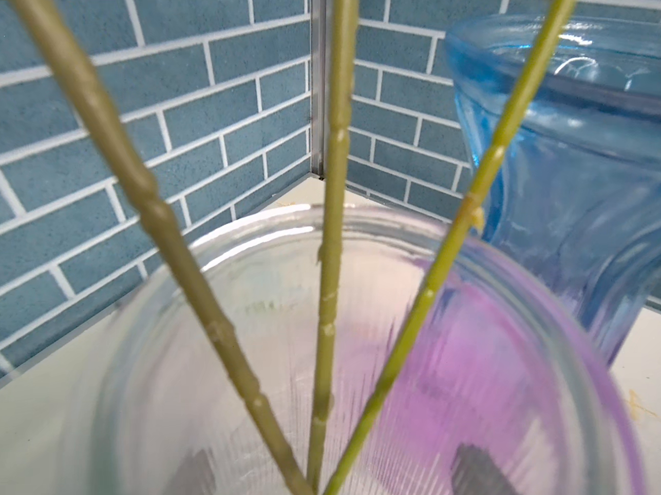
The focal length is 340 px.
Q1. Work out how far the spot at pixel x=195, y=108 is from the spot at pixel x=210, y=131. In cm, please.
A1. About 3 cm, straight-line.

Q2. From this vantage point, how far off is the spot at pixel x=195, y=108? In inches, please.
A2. The depth is 13 in.

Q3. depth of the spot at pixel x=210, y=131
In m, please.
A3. Somewhere near 0.35 m.

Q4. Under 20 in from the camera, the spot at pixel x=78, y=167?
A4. Yes.

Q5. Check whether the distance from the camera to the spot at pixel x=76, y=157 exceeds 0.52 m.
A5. No.

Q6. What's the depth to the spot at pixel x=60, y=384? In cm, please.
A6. About 26 cm.

